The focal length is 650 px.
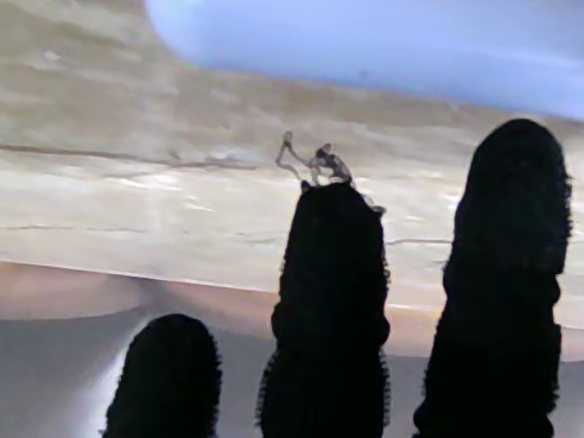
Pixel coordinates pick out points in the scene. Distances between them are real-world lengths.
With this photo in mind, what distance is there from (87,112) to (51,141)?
0.027 metres

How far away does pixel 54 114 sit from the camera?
14.7 cm

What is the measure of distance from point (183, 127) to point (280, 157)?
0.079 ft

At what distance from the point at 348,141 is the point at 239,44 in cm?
6.1

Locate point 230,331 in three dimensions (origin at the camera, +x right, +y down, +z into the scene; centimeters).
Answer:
(-3.7, 7.3, 43.4)

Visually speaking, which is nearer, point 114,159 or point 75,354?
point 114,159

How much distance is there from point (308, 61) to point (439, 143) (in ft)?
0.193

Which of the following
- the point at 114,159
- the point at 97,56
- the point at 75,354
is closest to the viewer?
the point at 97,56

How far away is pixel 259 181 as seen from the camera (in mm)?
181

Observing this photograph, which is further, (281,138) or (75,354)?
(75,354)

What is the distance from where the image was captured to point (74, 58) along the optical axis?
118 mm

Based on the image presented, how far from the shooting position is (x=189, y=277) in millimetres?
409

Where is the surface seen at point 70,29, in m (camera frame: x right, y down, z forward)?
(-0.032, -0.029, 0.107)

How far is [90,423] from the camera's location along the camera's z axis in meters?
0.389

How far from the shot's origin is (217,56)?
87mm

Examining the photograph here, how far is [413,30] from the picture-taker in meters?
0.078

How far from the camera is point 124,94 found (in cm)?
13.1

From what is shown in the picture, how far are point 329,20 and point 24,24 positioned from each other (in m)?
0.054

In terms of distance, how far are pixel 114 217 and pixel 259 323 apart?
0.637ft

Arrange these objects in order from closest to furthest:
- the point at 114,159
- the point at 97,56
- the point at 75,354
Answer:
1. the point at 97,56
2. the point at 114,159
3. the point at 75,354

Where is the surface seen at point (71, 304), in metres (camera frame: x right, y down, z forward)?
(-0.126, 0.051, 0.411)

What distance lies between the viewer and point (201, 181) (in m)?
0.187
